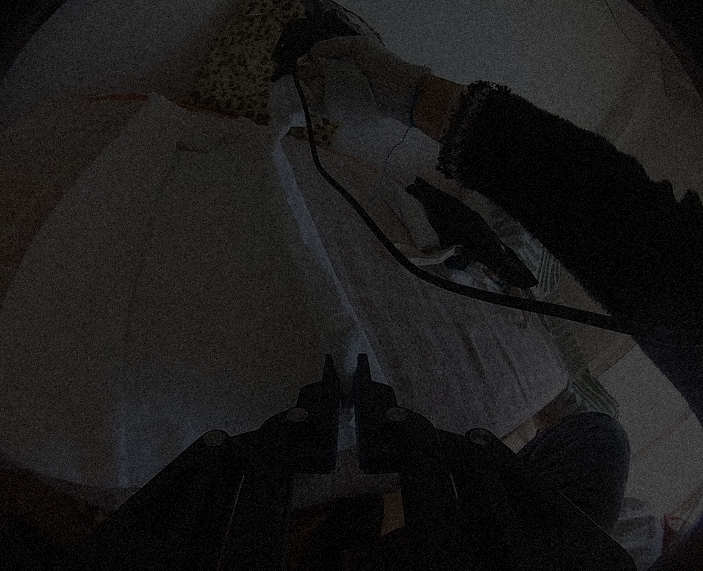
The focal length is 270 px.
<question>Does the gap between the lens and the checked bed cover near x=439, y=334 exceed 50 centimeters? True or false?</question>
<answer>false</answer>
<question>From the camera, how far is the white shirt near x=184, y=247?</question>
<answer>It's roughly 14.9 centimeters from the lens.</answer>
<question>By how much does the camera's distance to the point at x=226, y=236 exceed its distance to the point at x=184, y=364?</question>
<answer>by 7.2 centimeters</answer>
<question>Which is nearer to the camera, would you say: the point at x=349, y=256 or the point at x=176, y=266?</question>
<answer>The closer one is the point at x=176, y=266.</answer>
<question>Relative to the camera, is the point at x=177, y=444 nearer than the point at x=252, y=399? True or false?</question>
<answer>true</answer>
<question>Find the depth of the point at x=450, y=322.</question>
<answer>I'd estimate 26.8 centimeters.</answer>
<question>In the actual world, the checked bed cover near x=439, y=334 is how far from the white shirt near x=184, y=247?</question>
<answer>About 22.1 centimeters apart.</answer>
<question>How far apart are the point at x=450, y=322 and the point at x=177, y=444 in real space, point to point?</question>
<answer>Somewhere around 26.0 centimeters.</answer>
